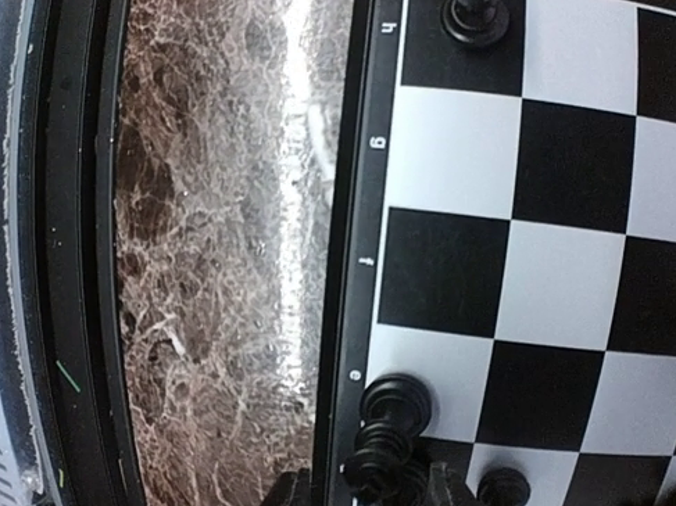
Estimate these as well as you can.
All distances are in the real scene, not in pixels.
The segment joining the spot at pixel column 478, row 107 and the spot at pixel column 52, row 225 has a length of 6.5 inches.
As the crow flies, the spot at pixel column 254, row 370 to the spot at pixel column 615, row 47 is 5.8 inches.
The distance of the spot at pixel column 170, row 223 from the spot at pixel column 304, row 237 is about 1.9 inches.
